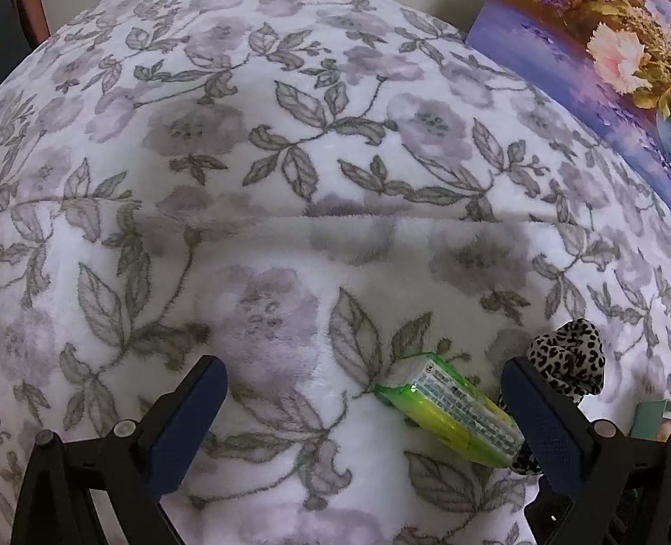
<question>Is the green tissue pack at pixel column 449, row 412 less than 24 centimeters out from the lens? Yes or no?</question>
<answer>Yes</answer>
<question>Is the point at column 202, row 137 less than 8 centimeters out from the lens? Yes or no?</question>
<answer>No</answer>
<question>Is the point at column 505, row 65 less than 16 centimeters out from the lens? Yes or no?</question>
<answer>No</answer>
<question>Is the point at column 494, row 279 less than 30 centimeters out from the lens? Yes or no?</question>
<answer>Yes</answer>
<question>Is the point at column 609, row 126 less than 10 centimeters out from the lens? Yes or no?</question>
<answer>No</answer>
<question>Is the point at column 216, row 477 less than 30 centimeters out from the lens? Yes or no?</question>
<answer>Yes</answer>
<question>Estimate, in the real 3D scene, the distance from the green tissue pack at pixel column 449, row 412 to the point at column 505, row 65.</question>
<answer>34.4 centimeters</answer>
